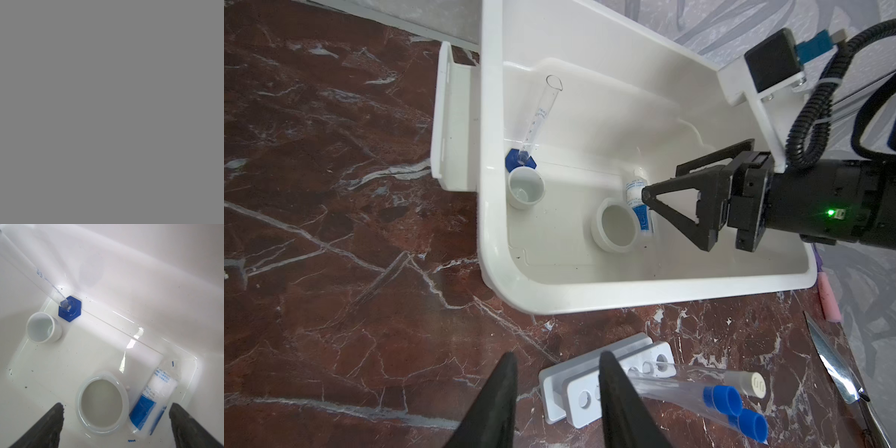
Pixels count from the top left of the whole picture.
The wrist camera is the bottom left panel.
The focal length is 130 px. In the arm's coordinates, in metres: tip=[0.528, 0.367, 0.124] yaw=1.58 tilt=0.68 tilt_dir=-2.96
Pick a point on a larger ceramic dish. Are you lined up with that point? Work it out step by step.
Larger ceramic dish: pixel (102, 404)
Going straight down, the gripper lands at: (121, 390)
Error right in the picture: about -0.026 m
Error up in the picture: about -0.019 m
Picture right, in the arm's axes = (cos(yaw), sin(yaw)) = (cos(1.58), sin(1.58)) = (-0.009, 1.000)
Picture up, in the arm's axes = (-sin(yaw), cos(yaw)) = (-1.000, -0.009)
Move = error right * picture right + error up * picture up = -0.026 * (-0.009, 1.000) + (-0.019) * (-1.000, -0.009) = (0.019, -0.026) m
Goal = tip + move = (0.528, 0.367) + (0.019, -0.026) = (0.547, 0.341) m
Length of the move = sqrt(0.019^2 + (-0.026)^2) = 0.032 m
Lined up (within 0.02 m)? 0.032 >= 0.02, so no
